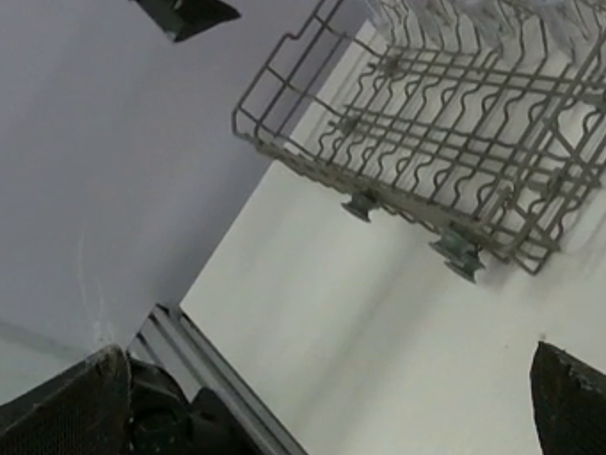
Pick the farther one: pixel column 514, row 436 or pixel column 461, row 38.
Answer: Pixel column 461, row 38.
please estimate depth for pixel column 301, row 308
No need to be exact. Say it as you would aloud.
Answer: Seventy centimetres.
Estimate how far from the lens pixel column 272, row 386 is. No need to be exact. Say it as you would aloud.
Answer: Sixty-seven centimetres.
